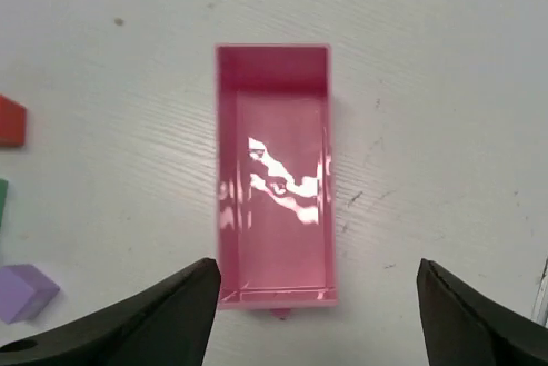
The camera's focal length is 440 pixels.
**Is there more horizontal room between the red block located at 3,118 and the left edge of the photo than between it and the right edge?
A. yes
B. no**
B.

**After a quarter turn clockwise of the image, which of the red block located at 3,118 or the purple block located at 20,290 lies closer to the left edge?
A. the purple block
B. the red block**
A.

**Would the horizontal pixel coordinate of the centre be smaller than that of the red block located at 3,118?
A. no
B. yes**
A.

